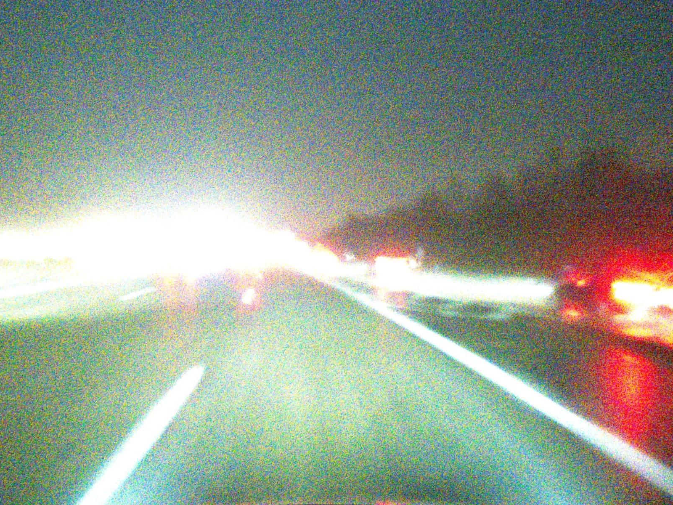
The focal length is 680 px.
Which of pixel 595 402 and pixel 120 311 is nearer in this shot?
pixel 595 402

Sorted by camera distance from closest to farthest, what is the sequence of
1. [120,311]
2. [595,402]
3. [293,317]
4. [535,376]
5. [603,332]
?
[595,402] < [535,376] < [603,332] < [293,317] < [120,311]

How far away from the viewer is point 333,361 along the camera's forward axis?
9.50m

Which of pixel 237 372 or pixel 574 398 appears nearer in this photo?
pixel 574 398

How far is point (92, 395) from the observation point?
23.7 ft

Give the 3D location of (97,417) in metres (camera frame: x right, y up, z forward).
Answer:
(-2.21, -1.45, 6.22)

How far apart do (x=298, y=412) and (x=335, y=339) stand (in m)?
5.27

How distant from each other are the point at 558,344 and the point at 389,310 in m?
6.68

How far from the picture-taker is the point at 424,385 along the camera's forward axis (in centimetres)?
797

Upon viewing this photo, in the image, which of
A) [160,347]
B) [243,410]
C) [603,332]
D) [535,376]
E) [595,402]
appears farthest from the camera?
[603,332]

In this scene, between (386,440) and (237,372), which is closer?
(386,440)

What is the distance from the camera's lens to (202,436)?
5.76 metres

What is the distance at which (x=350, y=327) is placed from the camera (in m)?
13.9

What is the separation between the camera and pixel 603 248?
45.2 metres

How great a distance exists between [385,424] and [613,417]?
2.17m

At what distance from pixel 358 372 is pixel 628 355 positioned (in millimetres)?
4524

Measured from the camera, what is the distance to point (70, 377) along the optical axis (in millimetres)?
8053

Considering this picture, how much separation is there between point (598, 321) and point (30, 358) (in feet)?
41.8

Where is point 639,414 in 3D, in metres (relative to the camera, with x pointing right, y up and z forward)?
(2.92, -1.49, 6.64)

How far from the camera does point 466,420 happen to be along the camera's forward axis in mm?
6349

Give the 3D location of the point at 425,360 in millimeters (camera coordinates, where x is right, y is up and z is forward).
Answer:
(1279, -1479, 9824)

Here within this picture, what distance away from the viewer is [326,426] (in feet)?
20.2

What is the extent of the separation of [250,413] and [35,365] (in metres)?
4.02
